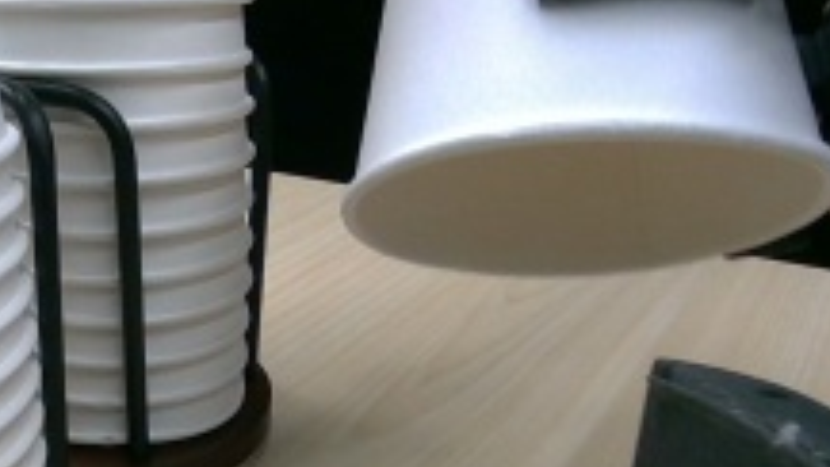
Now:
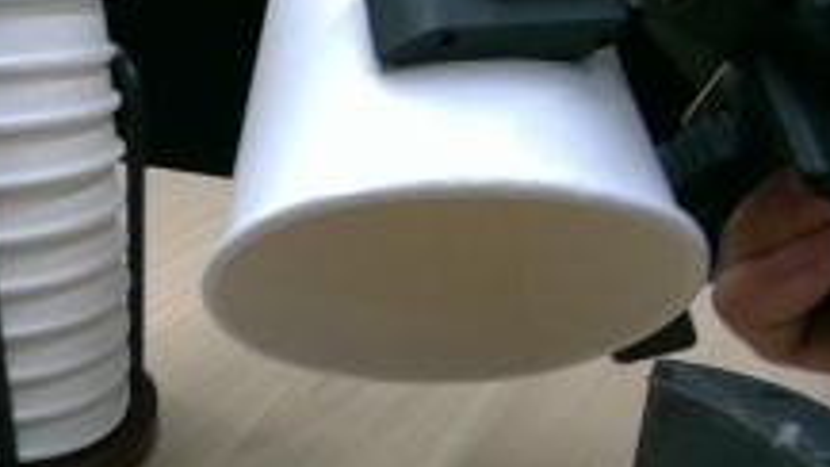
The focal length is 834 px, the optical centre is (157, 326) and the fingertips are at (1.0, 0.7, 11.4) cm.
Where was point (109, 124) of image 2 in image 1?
[242, 127]
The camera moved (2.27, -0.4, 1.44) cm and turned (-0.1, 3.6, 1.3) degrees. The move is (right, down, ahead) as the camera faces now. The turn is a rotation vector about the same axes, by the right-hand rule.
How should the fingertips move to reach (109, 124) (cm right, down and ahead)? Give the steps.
Match in image 1: (242, 127)
Lens distortion: small
With the camera's turn undone = (242, 127) rotated by (0.1, -3.6, -1.3) degrees = (185, 125)
Parallax in x = 185 - 109 = 76 px
Pixels from centre = 185 - 157 = 28 px
Depth = (focal length * move right - pixels from centre * move ahead) / parallax = (834 * 2.27 - 28 * 1.44) / 76 = (1893.18 - 40.32) / 76 = 1852.86 / 76 = 24.4 cm
Right of the camera = (x - centre x) * depth / focal length = (109 - 157) * 24.4 / 834 = -1.4 cm
Down from the camera = (y - centre y) * depth / focal length = (124 - 326) * 24.4 / 834 = -5.9 cm
From the fingertips = (right, down, depth) - fingertips = (-1.4, -5.9, 24.4) - (1.0, 0.7, 11.4) = (-2.4, -6.6, 13.0) cm
Between the fingers? no
